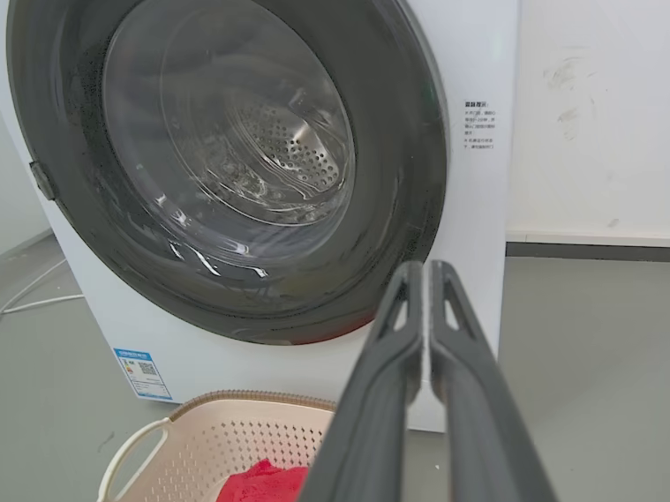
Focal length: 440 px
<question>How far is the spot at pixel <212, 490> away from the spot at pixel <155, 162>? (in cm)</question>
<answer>That's roughly 45.9 cm.</answer>
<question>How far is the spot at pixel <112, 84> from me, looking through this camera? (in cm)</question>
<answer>53.1 cm, roughly.</answer>
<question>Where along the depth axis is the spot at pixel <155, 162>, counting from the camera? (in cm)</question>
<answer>Roughly 59.0 cm.</answer>
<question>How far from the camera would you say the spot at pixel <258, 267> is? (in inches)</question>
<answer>22.7 in from the camera.</answer>
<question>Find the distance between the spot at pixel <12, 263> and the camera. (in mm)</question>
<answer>Maybe 1372 mm.</answer>
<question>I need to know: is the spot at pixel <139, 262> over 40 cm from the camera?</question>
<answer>yes</answer>
